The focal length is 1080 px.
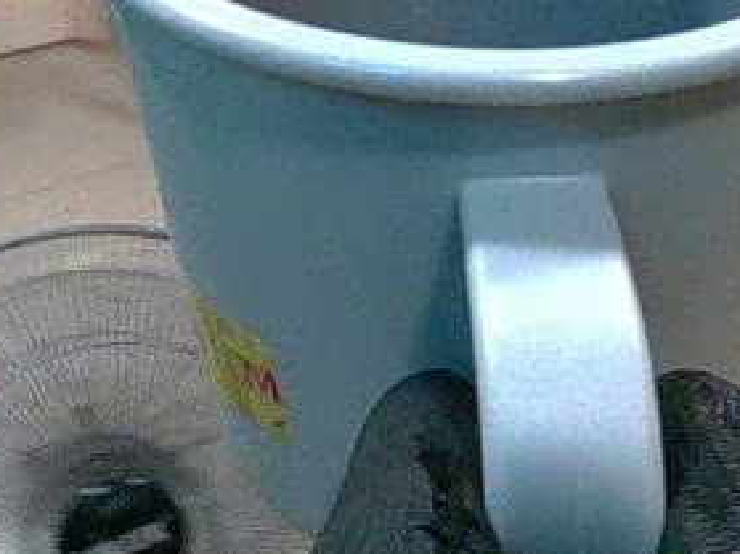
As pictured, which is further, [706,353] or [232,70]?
[706,353]

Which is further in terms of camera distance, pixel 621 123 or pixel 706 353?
pixel 706 353

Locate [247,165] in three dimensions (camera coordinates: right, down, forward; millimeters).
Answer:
(-10, -10, 96)

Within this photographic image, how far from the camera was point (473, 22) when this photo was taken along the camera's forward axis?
0.15 metres

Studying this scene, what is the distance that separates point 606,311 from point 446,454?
15mm

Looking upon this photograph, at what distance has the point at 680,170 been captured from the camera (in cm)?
8.4

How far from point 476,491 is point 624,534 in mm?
10

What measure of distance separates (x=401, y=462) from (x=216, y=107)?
0.04m

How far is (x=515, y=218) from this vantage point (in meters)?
0.08

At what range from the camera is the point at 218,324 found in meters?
0.12

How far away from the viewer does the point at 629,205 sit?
85mm

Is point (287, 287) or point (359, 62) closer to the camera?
point (359, 62)

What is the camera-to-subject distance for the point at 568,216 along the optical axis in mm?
80

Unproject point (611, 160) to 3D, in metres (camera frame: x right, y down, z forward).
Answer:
(0.018, -0.009, 0.081)

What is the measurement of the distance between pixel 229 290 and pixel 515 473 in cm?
5.2

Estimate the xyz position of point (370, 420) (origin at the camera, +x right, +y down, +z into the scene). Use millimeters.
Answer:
(0, 12, 91)

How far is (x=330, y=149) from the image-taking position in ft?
0.28

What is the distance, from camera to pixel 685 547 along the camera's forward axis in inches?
2.67

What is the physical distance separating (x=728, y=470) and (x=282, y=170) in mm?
44

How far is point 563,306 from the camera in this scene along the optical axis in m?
0.07
